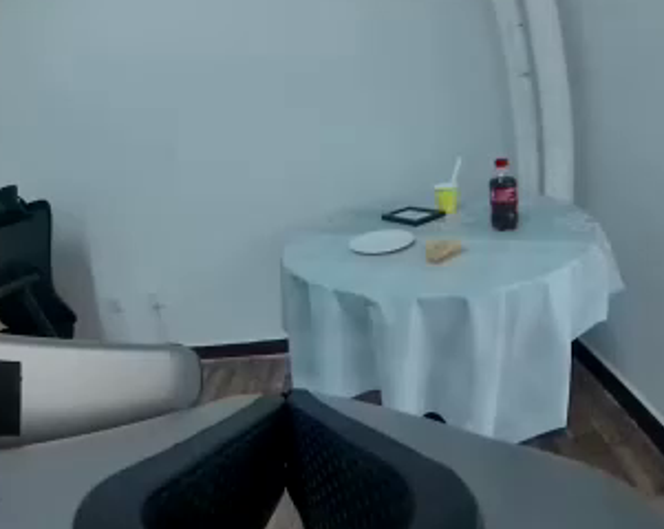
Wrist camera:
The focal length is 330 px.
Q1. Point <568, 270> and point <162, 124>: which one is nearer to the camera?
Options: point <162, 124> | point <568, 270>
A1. point <568, 270>

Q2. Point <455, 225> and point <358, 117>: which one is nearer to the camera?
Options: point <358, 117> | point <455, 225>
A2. point <455, 225>

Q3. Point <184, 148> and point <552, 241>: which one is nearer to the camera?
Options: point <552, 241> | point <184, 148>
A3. point <552, 241>

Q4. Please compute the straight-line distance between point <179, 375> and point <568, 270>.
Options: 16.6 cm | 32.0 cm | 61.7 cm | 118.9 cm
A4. 61.7 cm

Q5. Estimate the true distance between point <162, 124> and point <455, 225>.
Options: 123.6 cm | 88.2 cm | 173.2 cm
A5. 123.6 cm

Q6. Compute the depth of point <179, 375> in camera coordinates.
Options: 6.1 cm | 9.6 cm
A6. 9.6 cm

